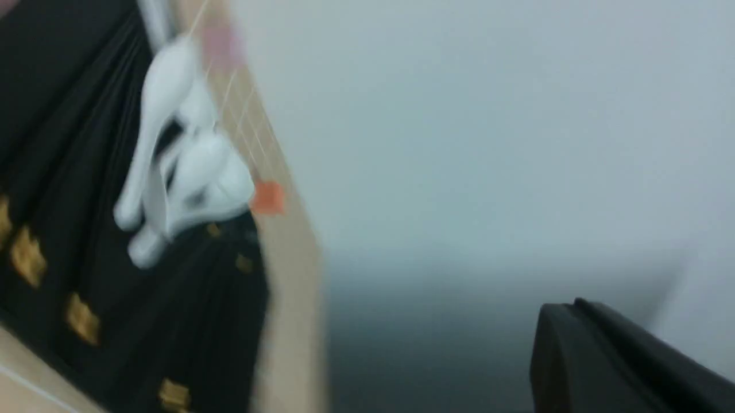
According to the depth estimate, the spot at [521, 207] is 33.1 inches from the camera.
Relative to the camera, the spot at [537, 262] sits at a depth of 36.3 inches.
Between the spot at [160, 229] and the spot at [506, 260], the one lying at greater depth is the spot at [506, 260].
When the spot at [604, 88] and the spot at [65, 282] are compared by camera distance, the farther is the spot at [604, 88].
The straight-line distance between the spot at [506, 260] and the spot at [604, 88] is 13.9 inches.
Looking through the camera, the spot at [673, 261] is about 35.0 inches away.
